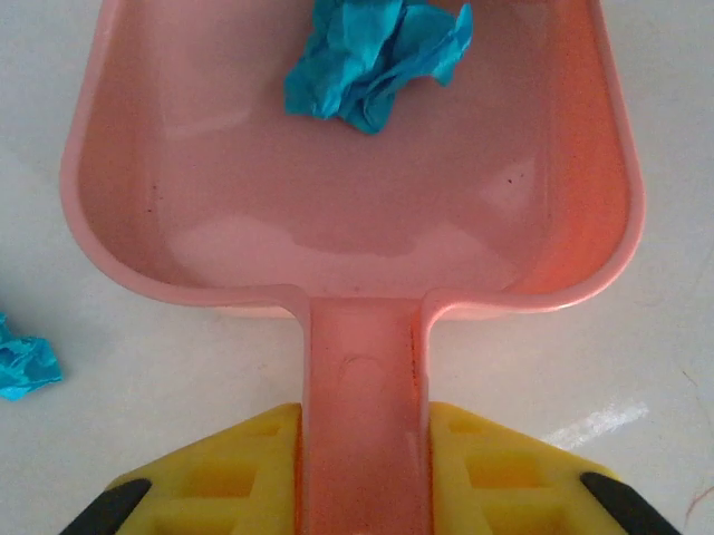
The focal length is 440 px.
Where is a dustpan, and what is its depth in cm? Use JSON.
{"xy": [335, 241], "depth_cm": 13.5}
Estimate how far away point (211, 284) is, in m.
0.131
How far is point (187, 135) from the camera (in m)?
0.138
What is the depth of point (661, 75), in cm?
14.6
